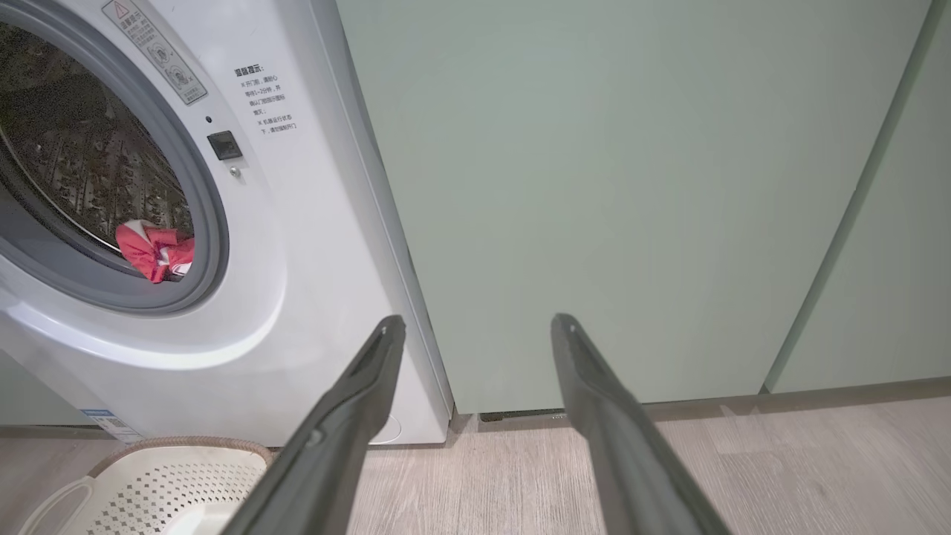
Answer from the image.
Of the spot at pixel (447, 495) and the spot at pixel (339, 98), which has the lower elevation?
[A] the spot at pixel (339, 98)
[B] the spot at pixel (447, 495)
[B]

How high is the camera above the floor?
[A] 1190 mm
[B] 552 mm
[B]

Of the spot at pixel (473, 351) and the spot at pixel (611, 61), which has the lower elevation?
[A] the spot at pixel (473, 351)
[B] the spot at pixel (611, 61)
[A]

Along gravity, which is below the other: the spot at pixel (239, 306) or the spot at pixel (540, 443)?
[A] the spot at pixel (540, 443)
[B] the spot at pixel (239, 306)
[A]

